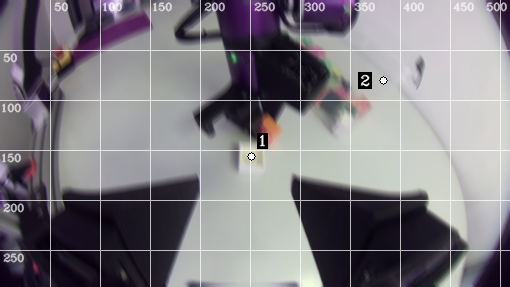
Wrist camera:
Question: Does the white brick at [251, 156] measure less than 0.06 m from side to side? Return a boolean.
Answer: True

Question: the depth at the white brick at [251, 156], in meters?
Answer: 0.24 m.

